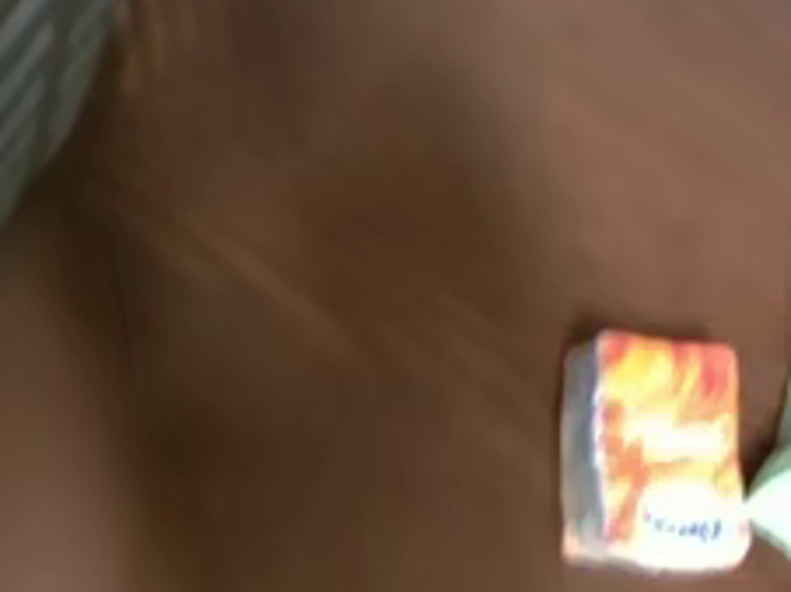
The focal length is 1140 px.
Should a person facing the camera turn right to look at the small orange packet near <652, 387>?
No

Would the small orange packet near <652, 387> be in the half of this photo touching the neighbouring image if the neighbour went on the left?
No

